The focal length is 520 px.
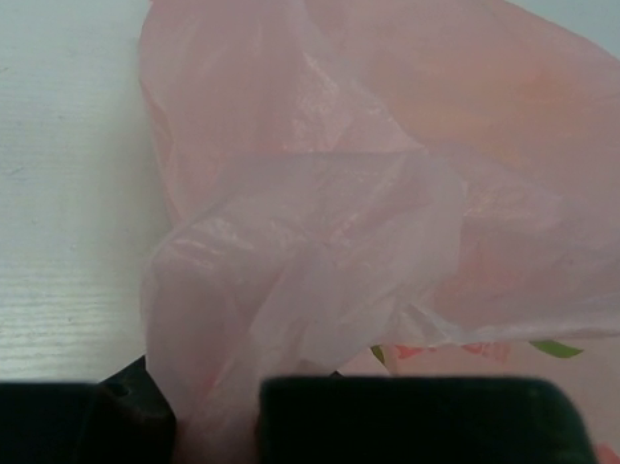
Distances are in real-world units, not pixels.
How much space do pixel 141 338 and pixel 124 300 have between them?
2.2 centimetres

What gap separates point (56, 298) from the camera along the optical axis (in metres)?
0.24

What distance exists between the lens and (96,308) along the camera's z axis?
24.9 centimetres

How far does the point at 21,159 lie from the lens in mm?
252

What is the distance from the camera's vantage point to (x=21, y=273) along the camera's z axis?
0.24 metres

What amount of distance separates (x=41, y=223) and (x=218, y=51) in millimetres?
123

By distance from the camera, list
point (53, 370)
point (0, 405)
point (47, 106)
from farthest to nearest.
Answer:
point (47, 106) → point (53, 370) → point (0, 405)

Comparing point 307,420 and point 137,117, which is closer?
point 307,420

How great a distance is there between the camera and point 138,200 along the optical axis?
27.4 cm

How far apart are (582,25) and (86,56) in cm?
47.7

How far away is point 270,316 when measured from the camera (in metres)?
0.11

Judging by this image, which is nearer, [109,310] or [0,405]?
[0,405]

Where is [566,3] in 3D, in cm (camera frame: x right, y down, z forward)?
(25.4, -22.7, 52.7)

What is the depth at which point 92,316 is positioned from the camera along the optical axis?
247mm

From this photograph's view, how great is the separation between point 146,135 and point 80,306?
0.10 meters

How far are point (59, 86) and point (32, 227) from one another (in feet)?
0.27

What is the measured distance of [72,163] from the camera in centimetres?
26.3

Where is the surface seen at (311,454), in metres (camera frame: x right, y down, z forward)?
(0.000, 0.013, 0.031)

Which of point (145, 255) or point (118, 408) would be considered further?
point (145, 255)

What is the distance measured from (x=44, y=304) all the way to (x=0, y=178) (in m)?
0.07

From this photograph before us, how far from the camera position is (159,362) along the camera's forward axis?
0.09 meters

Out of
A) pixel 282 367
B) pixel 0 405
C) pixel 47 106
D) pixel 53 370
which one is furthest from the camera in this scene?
pixel 47 106

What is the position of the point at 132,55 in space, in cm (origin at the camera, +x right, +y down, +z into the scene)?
(-10.5, -10.5, 29.6)
